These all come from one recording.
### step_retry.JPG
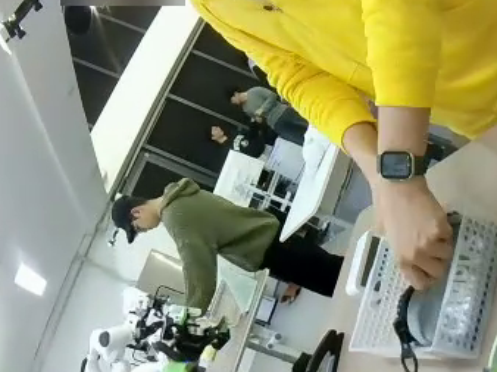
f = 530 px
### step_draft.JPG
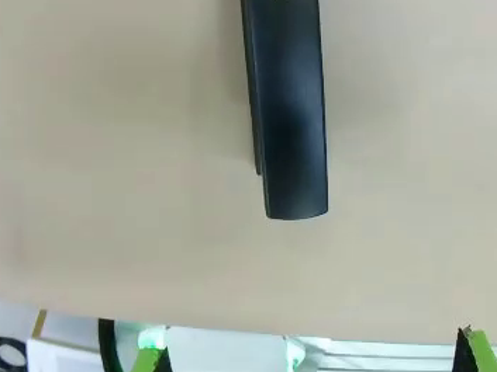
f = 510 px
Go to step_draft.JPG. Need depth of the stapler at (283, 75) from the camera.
~0.20 m.
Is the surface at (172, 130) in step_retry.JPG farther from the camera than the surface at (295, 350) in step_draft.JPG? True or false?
True.
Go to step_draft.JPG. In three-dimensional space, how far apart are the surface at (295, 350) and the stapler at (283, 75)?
~0.41 m.
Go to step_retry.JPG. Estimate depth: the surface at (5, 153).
~3.06 m.
